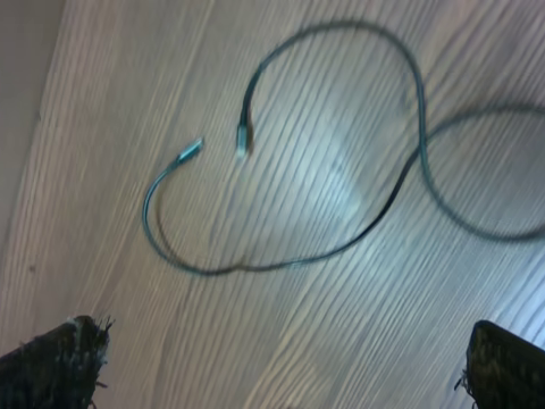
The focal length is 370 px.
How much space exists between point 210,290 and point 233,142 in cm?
16.6

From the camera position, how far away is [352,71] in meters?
0.335

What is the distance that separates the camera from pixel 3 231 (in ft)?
1.619

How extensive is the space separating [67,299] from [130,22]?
1.137 feet

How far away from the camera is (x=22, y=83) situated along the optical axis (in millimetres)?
419

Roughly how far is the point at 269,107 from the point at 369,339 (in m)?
0.254

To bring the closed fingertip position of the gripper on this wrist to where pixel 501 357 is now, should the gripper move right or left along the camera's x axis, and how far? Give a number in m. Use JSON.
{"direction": "right", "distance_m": 0.045}

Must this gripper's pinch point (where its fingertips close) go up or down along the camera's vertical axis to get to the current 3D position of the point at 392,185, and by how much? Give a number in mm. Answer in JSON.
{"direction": "up", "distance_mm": 52}

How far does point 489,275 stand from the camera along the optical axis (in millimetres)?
326

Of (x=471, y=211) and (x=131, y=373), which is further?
(x=131, y=373)

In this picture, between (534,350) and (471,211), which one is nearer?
(534,350)

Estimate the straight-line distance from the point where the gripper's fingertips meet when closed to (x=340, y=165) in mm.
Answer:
273

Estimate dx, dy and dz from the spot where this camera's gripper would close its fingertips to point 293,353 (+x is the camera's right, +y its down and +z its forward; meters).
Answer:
(0.019, 0.127, 0.303)

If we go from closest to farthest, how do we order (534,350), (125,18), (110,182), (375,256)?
(534,350)
(375,256)
(125,18)
(110,182)

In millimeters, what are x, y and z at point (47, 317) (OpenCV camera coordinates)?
(-299, 150, 502)

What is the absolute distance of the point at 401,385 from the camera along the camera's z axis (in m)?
0.368

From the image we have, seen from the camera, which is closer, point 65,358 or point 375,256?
point 65,358

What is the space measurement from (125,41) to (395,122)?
0.971 ft

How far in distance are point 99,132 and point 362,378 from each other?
0.397 meters

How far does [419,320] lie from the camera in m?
0.352

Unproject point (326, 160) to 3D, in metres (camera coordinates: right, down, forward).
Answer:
(0.053, -0.042, 0.355)

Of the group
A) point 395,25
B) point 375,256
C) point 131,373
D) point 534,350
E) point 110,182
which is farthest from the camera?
point 131,373

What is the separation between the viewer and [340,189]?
35.5 centimetres

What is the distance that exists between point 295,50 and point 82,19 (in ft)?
0.809

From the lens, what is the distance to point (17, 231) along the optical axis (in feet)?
1.615

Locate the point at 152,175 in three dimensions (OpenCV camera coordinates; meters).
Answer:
(-0.132, -0.032, 0.416)

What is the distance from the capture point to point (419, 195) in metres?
0.334
